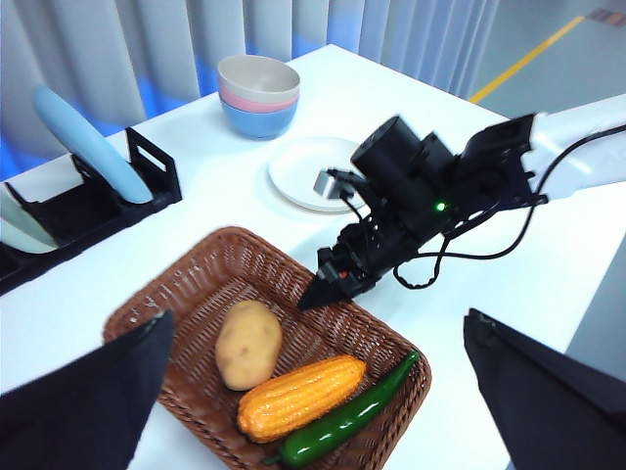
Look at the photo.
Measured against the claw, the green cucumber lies right.
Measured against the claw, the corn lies left.
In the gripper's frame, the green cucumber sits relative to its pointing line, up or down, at 9.8 inches down.
